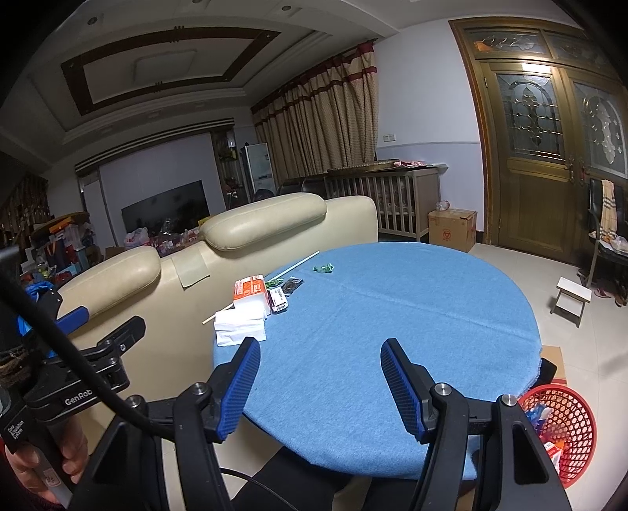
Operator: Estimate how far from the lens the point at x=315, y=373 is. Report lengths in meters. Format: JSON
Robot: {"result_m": 0.423}
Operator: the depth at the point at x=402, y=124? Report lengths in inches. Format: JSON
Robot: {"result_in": 92.5}
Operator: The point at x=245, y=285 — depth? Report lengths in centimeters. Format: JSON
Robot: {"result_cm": 64.8}
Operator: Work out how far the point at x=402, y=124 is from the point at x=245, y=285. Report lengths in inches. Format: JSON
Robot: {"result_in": 109.8}
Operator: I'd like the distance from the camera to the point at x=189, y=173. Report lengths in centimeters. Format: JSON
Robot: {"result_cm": 374.4}
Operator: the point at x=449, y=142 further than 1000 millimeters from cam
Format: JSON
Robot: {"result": true}
